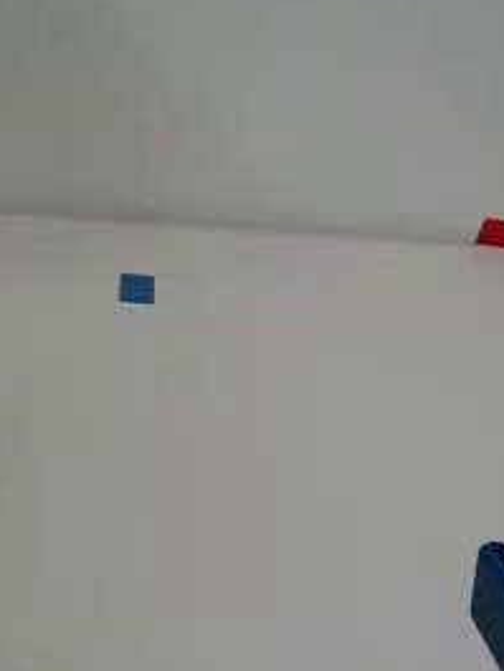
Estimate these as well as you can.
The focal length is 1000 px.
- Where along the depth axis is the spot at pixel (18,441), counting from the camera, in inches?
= 15.5
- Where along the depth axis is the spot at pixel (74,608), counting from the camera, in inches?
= 12.4
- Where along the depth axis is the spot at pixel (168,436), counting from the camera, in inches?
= 16.4
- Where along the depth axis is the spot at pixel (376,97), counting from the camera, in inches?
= 24.8
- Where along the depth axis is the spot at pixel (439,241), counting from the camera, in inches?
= 27.1
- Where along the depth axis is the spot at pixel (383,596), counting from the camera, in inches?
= 13.7
